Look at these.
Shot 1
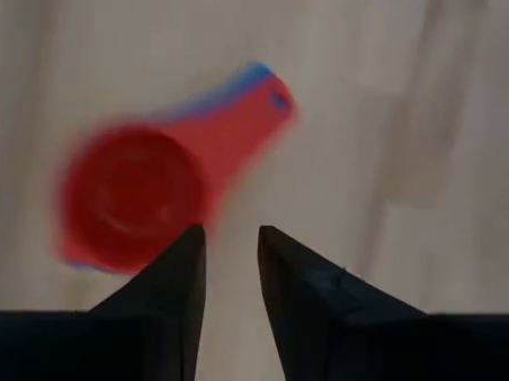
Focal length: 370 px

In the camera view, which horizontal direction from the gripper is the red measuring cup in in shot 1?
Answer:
Left.
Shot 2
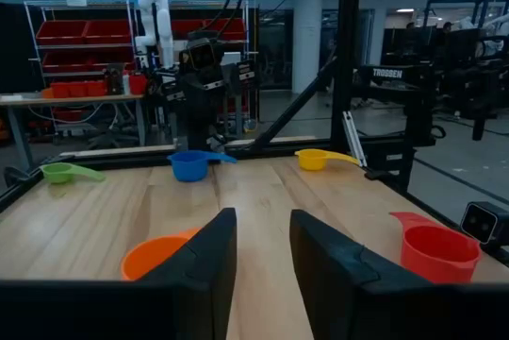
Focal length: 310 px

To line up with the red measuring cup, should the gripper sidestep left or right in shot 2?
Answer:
Right.
